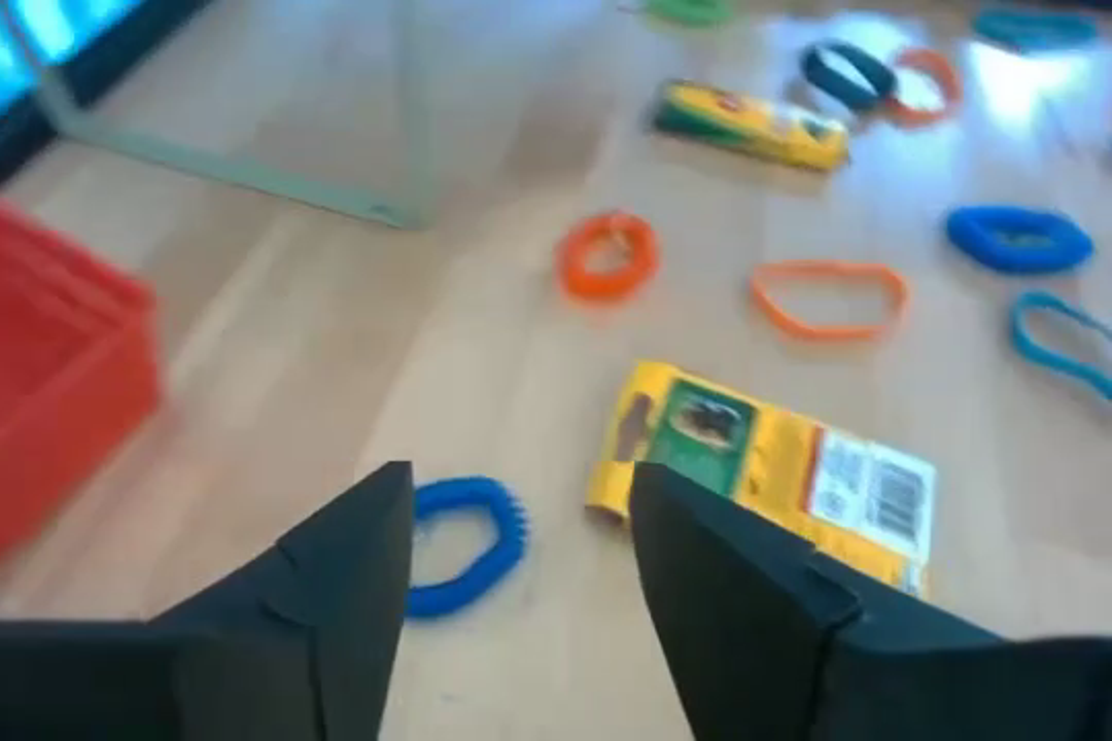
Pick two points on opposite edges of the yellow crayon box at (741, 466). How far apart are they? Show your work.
True size ≈ 11.5 cm
Opposite edges: (608, 433), (932, 514)
Apparent size = sqrt((932 - 608)^2 + (514 - 433)^2) = 334 px
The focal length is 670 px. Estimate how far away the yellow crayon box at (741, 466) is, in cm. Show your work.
Depth = focal length * true size / apparent size = 670 * 11.5 / 334 = 23.1 cm
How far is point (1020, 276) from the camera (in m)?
0.312
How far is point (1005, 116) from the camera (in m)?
0.388
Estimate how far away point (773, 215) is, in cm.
33.6
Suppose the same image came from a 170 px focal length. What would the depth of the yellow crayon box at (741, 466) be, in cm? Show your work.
Depth = focal length * true size / apparent size = 170 * 11.5 / 334 = 5.9 cm
